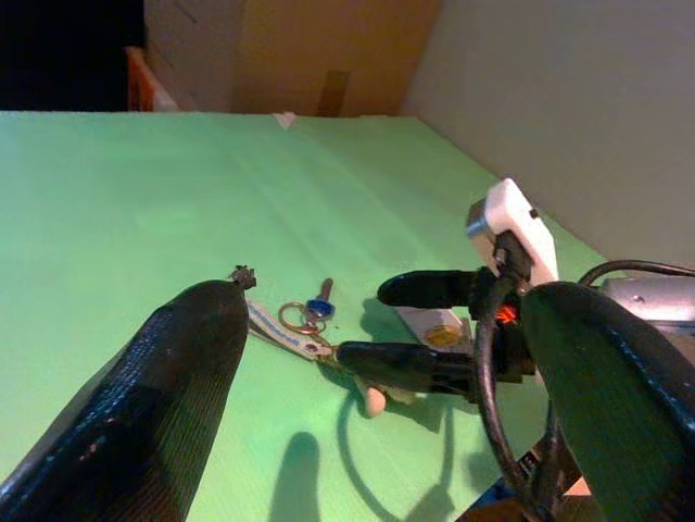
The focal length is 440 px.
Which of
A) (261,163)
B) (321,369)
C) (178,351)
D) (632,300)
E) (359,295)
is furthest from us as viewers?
(261,163)

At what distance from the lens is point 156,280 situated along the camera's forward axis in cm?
29.0

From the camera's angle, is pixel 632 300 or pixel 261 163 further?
pixel 261 163

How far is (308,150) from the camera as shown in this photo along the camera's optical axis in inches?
19.67

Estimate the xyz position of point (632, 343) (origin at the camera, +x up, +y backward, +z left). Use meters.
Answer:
(-0.013, -0.069, -0.044)

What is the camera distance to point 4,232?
0.945 feet

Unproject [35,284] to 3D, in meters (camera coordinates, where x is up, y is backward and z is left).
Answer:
(-0.014, -0.264, 0.190)

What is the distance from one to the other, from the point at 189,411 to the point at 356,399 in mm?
202

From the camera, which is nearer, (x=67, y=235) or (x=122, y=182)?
(x=67, y=235)

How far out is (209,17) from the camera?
575 millimetres

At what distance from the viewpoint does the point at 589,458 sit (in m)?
0.07

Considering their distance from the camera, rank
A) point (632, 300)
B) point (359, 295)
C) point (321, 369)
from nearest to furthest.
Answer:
point (632, 300) < point (321, 369) < point (359, 295)

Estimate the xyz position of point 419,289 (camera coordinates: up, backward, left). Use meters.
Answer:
(-0.021, -0.316, -0.048)

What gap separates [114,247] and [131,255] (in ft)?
0.04

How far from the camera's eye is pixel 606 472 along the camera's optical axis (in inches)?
2.77

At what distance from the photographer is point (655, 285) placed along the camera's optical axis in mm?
220

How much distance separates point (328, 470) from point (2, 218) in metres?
0.27

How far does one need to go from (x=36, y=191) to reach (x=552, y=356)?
369 mm

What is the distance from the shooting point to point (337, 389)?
0.26m

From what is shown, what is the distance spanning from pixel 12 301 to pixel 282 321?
15.4 cm

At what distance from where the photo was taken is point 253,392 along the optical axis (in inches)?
9.70

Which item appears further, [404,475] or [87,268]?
[87,268]

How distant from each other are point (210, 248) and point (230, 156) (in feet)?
0.49
